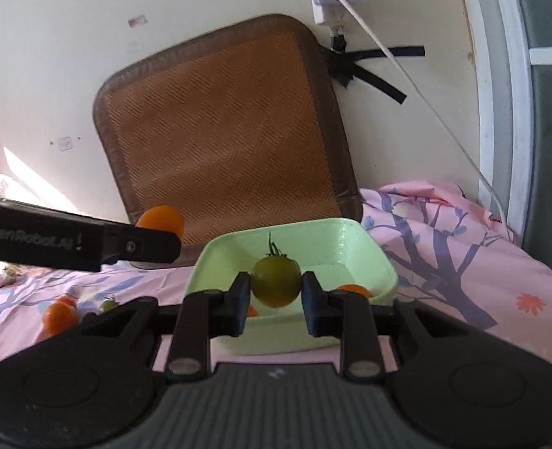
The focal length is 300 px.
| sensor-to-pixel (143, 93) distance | 16.3 inches |
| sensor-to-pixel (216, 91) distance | 16.2 inches |
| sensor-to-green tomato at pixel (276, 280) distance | 5.4 inches |
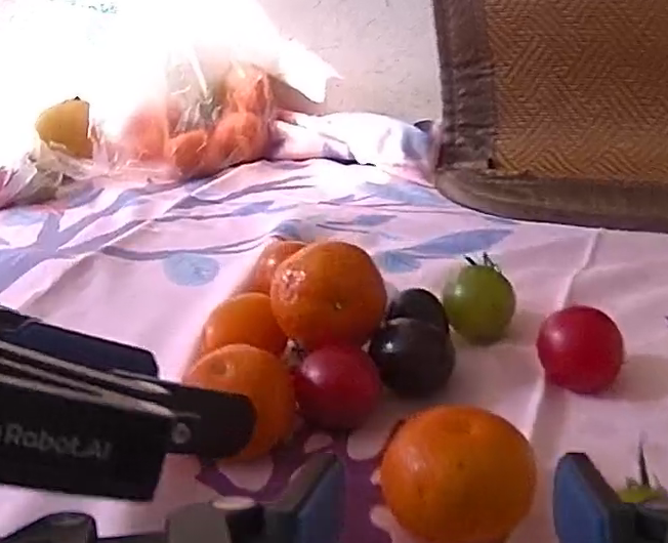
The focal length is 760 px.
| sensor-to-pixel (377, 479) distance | 8.9 inches |
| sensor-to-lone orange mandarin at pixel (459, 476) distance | 7.3 inches |
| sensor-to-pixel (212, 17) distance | 22.2 inches |
